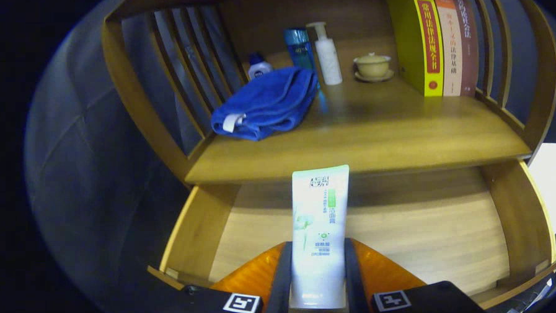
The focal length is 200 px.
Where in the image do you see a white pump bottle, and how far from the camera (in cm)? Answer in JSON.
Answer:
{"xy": [327, 54], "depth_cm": 41.5}

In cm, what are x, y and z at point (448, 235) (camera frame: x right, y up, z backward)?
(24.5, -13.5, -19.9)

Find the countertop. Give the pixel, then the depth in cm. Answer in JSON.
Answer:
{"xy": [363, 151], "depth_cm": 24.3}

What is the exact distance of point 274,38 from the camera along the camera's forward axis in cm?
45.4

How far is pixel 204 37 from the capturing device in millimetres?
394

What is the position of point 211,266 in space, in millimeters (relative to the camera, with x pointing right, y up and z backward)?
(-135, -224, -309)

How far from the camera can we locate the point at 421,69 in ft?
0.921

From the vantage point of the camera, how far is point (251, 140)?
0.363 metres

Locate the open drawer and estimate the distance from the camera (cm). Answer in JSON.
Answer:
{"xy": [431, 237], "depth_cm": 21.1}

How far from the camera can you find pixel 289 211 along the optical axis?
0.362 meters

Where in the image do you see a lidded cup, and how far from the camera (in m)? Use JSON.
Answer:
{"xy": [374, 64], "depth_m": 0.369}

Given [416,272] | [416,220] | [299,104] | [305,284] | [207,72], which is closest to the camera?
[305,284]

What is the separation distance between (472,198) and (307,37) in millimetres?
511

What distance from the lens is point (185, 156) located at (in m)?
0.355

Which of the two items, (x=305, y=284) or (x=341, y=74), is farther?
(x=341, y=74)

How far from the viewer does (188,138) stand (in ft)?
1.282

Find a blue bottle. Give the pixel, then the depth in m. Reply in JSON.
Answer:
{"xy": [300, 49], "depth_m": 0.405}

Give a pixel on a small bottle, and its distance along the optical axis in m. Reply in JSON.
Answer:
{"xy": [258, 64], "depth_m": 0.480}

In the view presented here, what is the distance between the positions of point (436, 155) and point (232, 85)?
1.636 ft

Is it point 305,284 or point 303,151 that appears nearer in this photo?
point 305,284

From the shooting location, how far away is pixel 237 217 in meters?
0.390

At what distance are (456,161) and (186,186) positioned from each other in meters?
0.422

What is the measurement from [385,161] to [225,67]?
0.480 m
